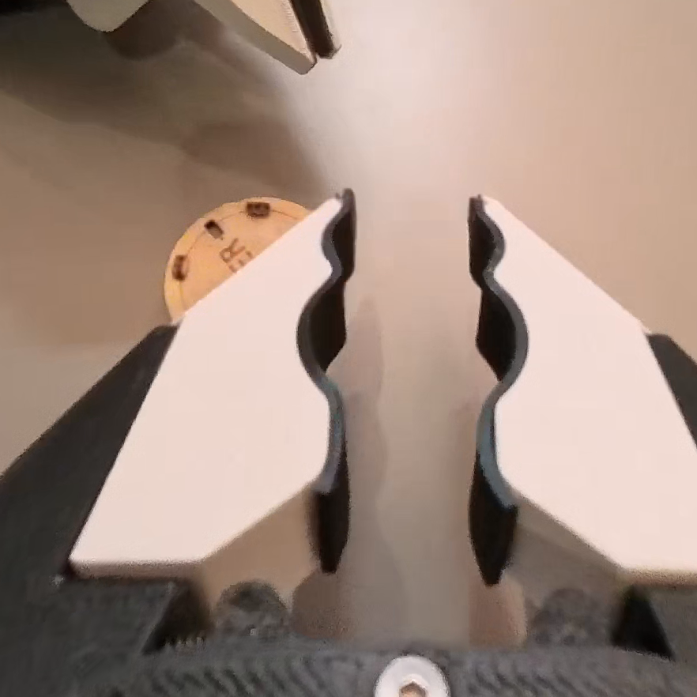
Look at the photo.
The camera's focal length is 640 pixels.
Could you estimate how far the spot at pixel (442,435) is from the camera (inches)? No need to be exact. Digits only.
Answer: 7
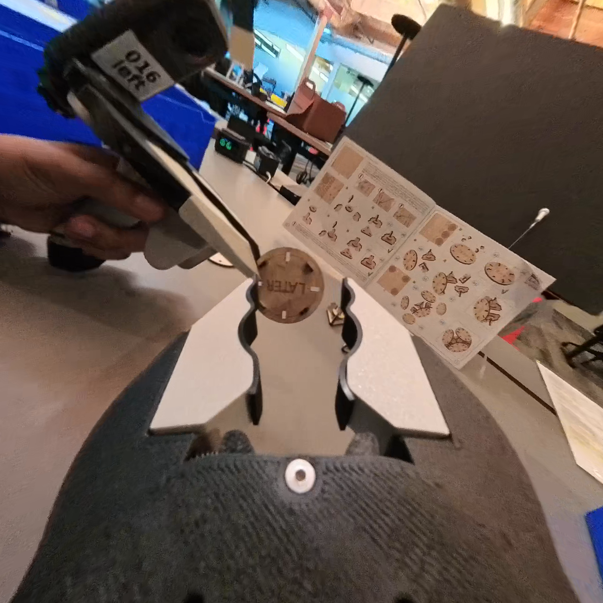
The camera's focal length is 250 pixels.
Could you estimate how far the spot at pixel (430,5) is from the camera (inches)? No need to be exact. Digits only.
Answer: 165
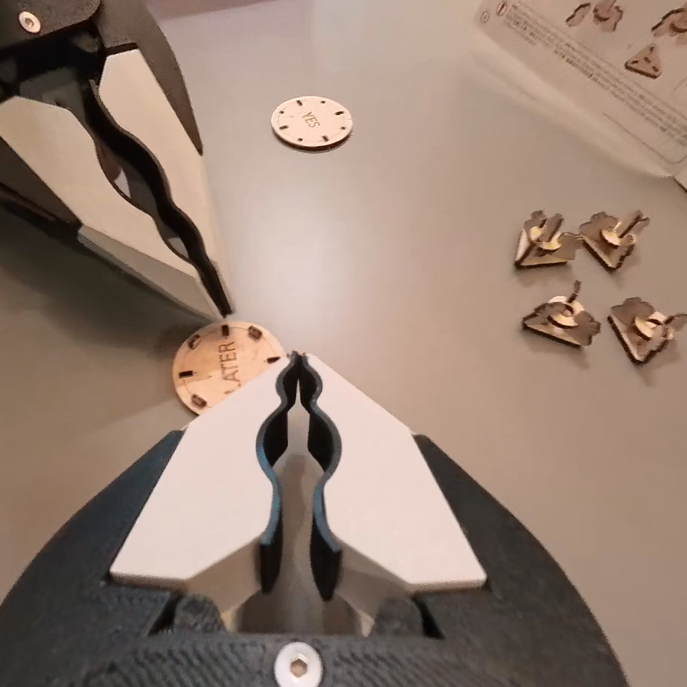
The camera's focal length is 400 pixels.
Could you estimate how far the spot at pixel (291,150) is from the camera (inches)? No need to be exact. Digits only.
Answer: 11
